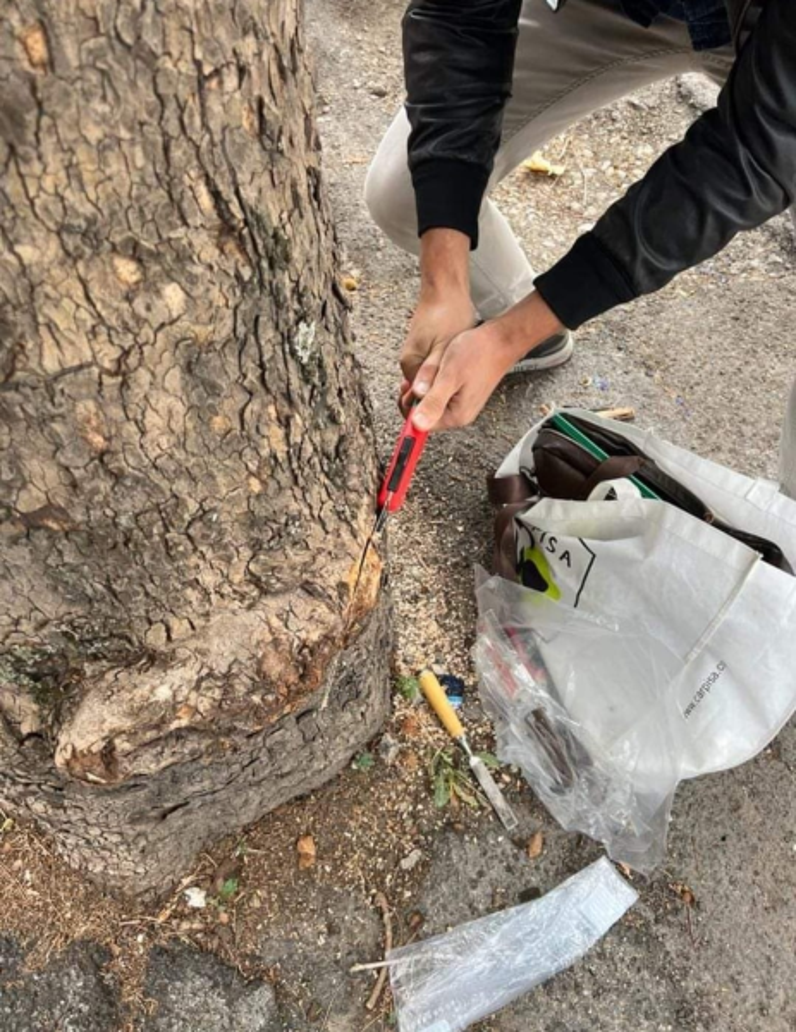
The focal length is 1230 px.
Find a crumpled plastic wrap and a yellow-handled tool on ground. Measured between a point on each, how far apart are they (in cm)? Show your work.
Crumpled plastic wrap: pixel (595, 743), depth ≈ 148.5 cm
Yellow-handled tool on ground: pixel (463, 742), depth ≈ 150.9 cm
Difference across the image ≈ 15.9 cm
Depth difference = 150.9 - 148.5 = 2.4 cm
Total distance = √(difference across the image² + depth difference²) = √(15.9² + 2.4²) = 16.1 cm
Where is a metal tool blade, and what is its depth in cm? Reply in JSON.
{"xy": [368, 544], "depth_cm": 122.6}
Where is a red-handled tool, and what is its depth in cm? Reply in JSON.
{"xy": [396, 482], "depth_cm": 126.9}
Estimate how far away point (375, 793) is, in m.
1.48
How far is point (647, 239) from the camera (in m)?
1.25
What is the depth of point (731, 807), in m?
1.54
